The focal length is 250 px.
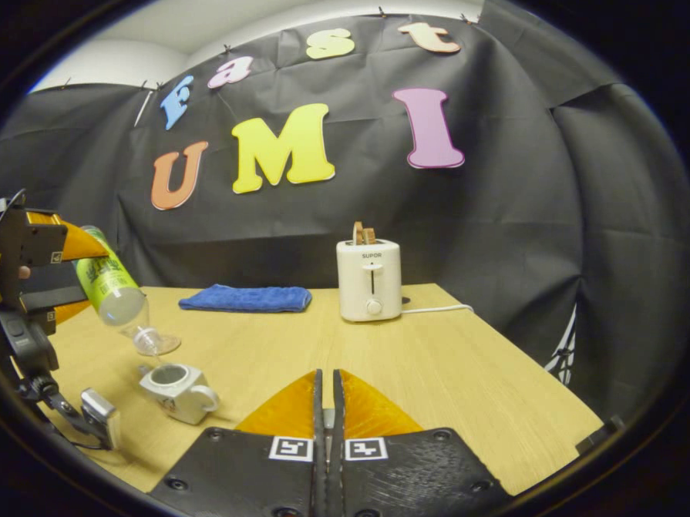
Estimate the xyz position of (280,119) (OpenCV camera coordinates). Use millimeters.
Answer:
(-205, -524, 668)

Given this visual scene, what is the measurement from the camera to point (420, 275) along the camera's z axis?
0.69 meters

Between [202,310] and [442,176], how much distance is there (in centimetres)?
74.1

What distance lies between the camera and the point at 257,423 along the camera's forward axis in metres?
0.07

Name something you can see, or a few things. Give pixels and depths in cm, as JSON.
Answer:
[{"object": "wooden table", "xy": [452, 381], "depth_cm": 24.1}, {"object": "folded blue cloth", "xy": [246, 297], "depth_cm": 58.2}, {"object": "white toaster", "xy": [368, 280], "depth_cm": 44.8}]

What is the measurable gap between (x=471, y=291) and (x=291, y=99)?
0.90m

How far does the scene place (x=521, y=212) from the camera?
1.775 ft

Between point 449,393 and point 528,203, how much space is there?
0.61m

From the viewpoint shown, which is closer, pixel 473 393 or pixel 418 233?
pixel 473 393

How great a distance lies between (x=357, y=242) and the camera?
21.07 inches

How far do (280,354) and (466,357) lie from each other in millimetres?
276

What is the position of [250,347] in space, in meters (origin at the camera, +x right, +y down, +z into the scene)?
(-0.156, 0.167, 0.362)

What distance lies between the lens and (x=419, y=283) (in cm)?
69.3

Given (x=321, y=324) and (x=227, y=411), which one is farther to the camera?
(x=321, y=324)

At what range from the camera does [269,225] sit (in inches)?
27.97

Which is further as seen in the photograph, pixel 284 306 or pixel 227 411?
pixel 284 306

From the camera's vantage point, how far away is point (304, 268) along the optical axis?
71.5 cm

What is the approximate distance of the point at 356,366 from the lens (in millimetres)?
305
